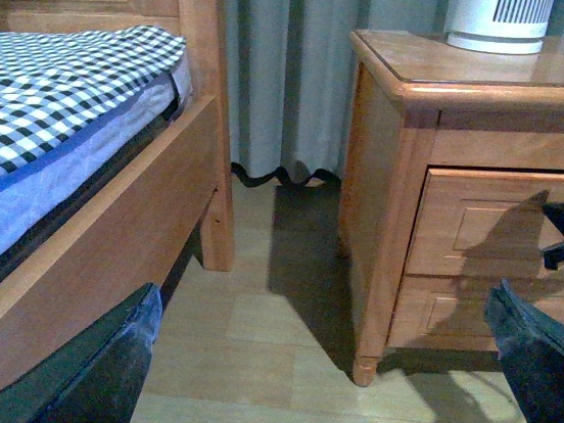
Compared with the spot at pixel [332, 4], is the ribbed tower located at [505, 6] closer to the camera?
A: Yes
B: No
A
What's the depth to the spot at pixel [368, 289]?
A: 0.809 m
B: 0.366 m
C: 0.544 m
C
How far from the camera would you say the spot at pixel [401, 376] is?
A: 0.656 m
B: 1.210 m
A
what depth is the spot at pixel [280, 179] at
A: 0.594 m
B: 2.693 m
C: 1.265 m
C
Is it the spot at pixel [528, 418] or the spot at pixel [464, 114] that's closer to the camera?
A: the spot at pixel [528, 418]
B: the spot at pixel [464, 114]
A
